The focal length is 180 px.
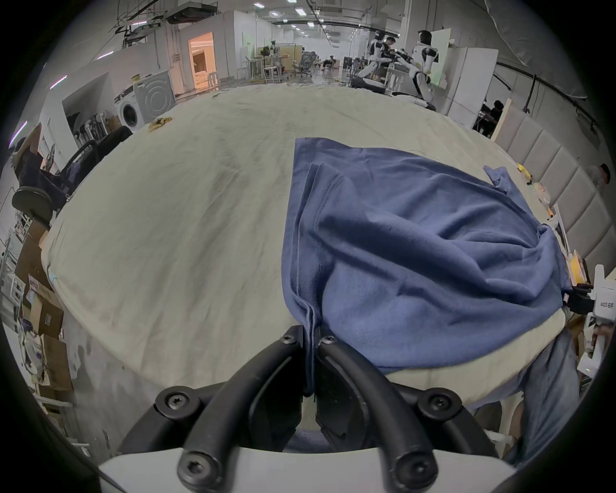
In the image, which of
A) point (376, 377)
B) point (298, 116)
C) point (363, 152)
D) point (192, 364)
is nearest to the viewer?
point (376, 377)

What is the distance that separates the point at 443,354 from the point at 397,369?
1.75 inches

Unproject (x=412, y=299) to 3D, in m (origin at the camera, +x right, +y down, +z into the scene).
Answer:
(0.085, 0.042, 0.130)

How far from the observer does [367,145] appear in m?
0.28

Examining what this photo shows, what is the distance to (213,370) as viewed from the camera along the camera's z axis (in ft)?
0.32

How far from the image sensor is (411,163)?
9.15 inches

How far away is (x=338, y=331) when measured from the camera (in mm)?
120

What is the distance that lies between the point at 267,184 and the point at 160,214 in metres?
0.14

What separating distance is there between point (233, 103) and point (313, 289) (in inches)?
26.31

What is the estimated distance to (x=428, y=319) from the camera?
4.83 inches

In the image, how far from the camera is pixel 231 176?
208mm

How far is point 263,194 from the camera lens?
190mm

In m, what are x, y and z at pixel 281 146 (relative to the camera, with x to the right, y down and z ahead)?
(-0.041, -0.156, 0.254)

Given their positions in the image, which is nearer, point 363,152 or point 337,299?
point 337,299

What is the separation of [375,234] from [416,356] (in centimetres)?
10.7

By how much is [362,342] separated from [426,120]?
818mm

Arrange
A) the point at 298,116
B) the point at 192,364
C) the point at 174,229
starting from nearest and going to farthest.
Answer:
the point at 192,364
the point at 174,229
the point at 298,116

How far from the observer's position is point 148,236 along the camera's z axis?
0.503 feet

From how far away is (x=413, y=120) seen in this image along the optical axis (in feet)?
1.53

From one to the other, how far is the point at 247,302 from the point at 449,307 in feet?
0.56

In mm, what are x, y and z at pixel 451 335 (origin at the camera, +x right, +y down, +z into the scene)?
(125, 77, 114)

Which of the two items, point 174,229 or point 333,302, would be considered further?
point 174,229

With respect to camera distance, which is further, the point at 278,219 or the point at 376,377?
the point at 278,219
